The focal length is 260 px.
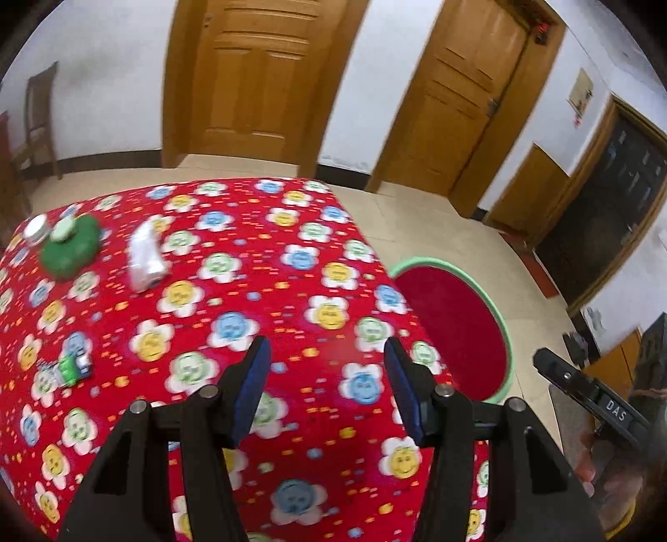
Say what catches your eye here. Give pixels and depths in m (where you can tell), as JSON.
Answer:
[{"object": "bin", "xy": [455, 329]}, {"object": "white crumpled wrapper", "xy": [144, 258], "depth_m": 0.185}, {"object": "red flower cloth", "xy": [250, 300], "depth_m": 0.222}, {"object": "small green-and-white packet", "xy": [72, 369]}]

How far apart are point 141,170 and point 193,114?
481mm

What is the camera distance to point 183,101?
3.493 feet

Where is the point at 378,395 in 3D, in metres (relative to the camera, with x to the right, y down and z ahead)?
(0.039, 0.099, 0.193)

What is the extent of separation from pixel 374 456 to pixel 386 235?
4.193 feet

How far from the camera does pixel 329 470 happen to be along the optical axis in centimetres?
14.3

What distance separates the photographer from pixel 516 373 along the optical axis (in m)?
0.958

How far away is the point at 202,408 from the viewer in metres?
0.064

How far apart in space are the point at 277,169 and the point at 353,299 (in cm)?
148.5

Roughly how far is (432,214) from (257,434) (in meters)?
1.834

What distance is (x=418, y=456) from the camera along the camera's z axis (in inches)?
6.30

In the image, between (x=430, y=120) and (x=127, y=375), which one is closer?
(x=127, y=375)

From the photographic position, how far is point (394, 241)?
4.413 feet

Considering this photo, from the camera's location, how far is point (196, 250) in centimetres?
24.0

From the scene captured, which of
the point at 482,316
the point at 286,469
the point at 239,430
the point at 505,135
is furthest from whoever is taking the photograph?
the point at 505,135

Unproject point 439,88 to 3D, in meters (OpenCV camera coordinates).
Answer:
(0.723, -1.249, 1.259)

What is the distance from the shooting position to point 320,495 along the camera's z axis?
5.04 inches

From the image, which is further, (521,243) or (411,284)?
(521,243)
